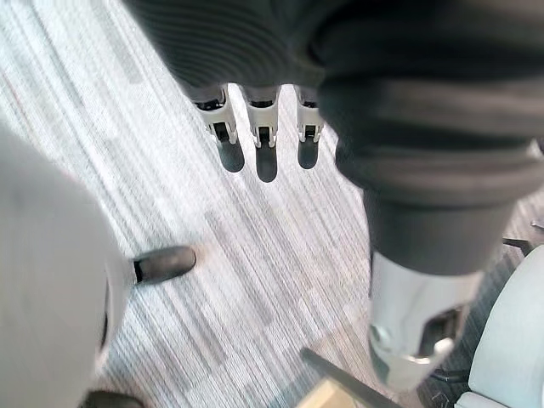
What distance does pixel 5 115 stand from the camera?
0.450 m

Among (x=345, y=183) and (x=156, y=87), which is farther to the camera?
(x=345, y=183)

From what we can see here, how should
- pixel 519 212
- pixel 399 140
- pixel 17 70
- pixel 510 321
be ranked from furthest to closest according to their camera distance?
1. pixel 519 212
2. pixel 510 321
3. pixel 17 70
4. pixel 399 140

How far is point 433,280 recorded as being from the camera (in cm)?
6.1

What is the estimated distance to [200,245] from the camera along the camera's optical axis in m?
0.556

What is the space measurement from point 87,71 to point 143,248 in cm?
37.0

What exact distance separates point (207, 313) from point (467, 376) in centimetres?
73.8

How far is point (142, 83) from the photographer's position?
0.550 metres

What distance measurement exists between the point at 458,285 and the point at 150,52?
0.704 m

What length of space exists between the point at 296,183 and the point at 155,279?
0.397m

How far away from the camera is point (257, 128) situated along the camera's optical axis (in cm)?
14.1

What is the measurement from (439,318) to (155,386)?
588 mm

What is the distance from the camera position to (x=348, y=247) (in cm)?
71.8

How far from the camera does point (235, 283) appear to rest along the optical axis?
575mm

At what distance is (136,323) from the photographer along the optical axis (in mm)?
488

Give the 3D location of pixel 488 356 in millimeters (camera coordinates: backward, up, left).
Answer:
(-607, -350, -501)

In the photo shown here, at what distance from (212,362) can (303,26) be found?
614mm

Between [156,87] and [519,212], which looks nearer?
[156,87]

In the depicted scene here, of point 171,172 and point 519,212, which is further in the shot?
point 519,212

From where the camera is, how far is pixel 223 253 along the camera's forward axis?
57.3 centimetres

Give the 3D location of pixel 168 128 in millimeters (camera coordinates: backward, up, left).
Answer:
(-561, 179, 241)

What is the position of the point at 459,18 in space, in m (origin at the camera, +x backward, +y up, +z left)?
(-0.037, 0.028, -0.027)

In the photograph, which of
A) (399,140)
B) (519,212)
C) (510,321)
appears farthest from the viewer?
(519,212)
